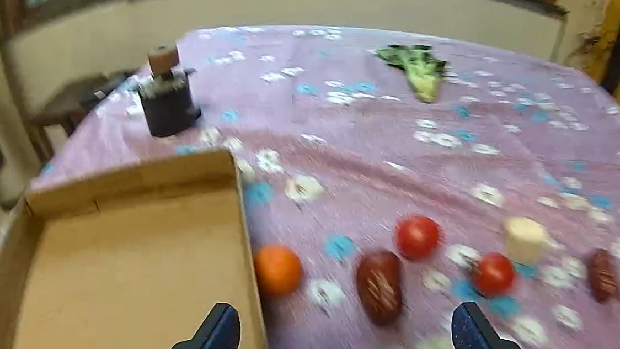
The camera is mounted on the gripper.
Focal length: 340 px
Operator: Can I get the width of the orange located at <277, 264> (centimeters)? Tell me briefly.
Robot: Close to 2.8 cm.
